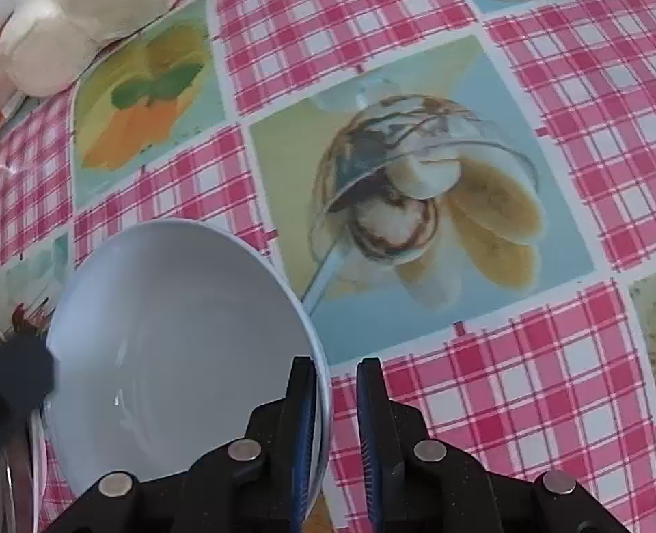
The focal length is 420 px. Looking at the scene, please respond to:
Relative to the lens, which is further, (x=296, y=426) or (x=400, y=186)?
(x=400, y=186)

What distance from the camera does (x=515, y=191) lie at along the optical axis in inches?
5.72

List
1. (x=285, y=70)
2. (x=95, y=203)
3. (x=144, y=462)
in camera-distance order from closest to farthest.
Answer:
(x=144, y=462) < (x=285, y=70) < (x=95, y=203)

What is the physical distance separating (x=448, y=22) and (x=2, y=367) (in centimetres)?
21.2

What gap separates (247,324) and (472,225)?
88mm

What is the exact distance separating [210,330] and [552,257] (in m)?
0.12

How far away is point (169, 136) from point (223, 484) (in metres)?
0.19

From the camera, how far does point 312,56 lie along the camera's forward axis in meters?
0.18

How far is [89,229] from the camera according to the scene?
21.2 cm

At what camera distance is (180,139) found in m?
0.20

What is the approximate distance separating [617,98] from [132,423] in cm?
24.1

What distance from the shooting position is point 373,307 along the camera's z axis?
15.5 centimetres

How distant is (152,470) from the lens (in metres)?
0.14

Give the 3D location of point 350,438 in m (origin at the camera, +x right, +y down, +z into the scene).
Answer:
(0.009, 0.065, 0.148)

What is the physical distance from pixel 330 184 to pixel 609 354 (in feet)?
0.42

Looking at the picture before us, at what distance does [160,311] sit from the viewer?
5.84 inches

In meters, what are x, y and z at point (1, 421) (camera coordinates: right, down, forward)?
(-0.077, 0.037, 0.072)

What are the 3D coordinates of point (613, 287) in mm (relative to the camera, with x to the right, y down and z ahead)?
(104, 8, 127)

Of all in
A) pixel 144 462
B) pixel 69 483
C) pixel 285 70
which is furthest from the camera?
pixel 285 70

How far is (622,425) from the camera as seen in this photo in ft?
0.38

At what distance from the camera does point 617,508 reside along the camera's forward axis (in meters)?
0.11

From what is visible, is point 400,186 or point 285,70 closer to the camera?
point 400,186

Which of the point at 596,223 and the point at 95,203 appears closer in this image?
the point at 596,223
